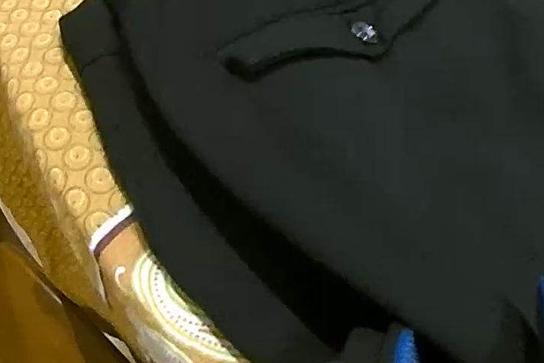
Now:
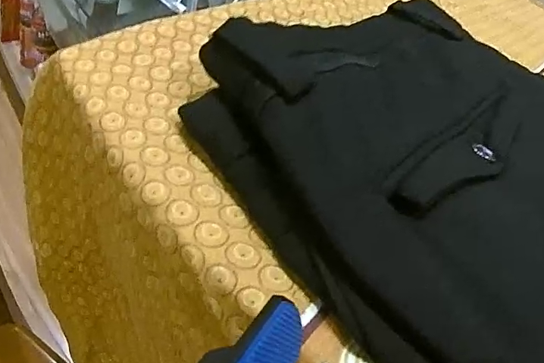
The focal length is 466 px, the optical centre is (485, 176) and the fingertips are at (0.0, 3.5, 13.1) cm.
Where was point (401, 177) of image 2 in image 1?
[239, 42]
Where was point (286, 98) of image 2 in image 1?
out of view
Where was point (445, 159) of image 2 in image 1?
[299, 28]
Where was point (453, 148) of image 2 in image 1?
[317, 21]
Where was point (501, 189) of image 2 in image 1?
[379, 72]
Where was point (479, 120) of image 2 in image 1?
[377, 1]
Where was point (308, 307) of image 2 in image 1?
[122, 209]
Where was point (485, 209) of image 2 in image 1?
[349, 89]
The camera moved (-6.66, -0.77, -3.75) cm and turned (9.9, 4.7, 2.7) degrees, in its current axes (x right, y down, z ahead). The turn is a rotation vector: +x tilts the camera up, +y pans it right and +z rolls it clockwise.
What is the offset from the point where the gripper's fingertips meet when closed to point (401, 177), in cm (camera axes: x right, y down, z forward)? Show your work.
Match in image 1: (239, 42)
Lens distortion: too large to triangulate
Estimated depth: about 16.5 cm
Right of the camera = (x - centre x) * depth / focal length = (401 - 485) * 16.5 / 466 = -3.0 cm
Down from the camera = (y - centre y) * depth / focal length = (177 - 176) * 16.5 / 466 = 0.0 cm
From the fingertips = (right, down, depth) - fingertips = (-3.0, 0.0, 16.5) - (0.0, 3.5, 13.1) = (-3.0, -3.5, 3.4) cm
Between the fingers? no
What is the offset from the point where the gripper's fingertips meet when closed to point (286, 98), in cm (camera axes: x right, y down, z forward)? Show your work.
Match in image 1: out of view, so can't triangulate
Estimated depth: about 15.4 cm
Right of the camera: about -7.1 cm
Down from the camera: about -2.8 cm
From the fingertips = (right, down, depth) - fingertips = (-7.1, -2.8, 15.4) - (0.0, 3.5, 13.1) = (-7.1, -6.3, 2.3) cm
Between the fingers? no
